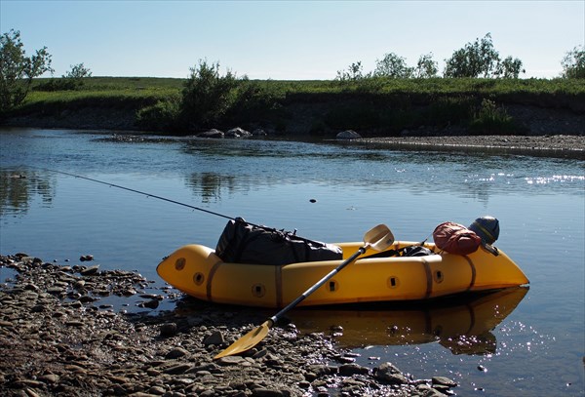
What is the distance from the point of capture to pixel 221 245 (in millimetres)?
8383

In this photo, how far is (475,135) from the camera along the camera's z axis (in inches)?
1508

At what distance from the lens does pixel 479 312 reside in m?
8.24

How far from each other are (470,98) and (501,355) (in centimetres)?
3699

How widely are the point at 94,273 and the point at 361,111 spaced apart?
3558cm

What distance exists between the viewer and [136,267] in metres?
9.44

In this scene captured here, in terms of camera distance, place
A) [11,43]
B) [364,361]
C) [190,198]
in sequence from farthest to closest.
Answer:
1. [11,43]
2. [190,198]
3. [364,361]

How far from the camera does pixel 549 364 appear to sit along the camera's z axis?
649cm

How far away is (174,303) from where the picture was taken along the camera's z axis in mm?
8047

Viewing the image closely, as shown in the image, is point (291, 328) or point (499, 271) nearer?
point (291, 328)

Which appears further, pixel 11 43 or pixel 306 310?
pixel 11 43

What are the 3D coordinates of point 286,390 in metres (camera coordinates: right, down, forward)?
(-0.05, 1.37, 5.41)

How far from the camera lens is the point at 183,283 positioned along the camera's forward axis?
8.12 m

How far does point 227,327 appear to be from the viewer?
7.23 meters

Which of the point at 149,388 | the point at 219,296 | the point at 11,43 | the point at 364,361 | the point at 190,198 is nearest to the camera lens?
the point at 149,388

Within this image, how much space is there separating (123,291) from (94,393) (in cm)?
310

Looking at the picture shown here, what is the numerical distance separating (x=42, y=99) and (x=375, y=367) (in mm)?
51254

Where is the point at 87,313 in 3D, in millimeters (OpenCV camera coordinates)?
(-1993, 1117, 7344)

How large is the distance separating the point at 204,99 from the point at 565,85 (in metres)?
20.2

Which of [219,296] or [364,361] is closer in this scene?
[364,361]

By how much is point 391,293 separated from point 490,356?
5.48ft

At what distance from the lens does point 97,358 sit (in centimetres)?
603

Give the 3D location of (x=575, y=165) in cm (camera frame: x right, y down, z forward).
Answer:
(910, -106, 2430)
